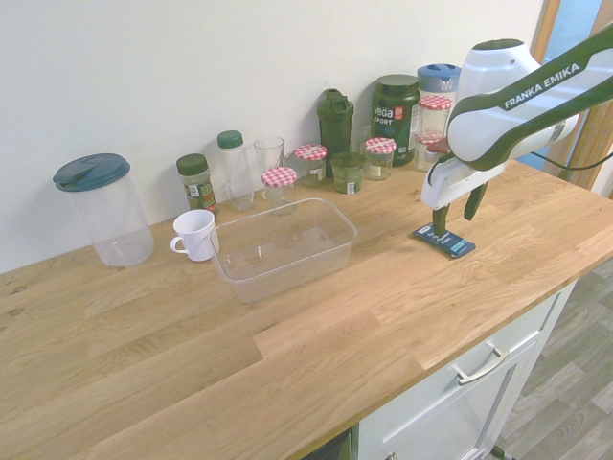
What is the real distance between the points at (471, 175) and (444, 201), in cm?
6.7
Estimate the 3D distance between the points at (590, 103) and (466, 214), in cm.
42.3
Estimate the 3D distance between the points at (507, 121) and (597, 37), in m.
0.110
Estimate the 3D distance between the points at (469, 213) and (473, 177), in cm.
12.1
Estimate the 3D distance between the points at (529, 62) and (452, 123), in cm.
13.4
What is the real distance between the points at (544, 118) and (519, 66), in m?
0.150
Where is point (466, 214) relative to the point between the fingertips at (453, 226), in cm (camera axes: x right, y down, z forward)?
3.1, -2.6, 1.0
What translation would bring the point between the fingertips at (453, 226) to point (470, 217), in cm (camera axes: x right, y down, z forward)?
3.7, -2.0, 0.4
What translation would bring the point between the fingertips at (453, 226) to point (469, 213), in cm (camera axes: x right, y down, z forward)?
3.4, -2.7, 0.2
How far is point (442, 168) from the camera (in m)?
0.620
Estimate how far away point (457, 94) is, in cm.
58.6
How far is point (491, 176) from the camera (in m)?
0.703
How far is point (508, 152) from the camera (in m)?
0.465
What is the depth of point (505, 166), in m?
0.709
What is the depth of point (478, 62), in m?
0.533
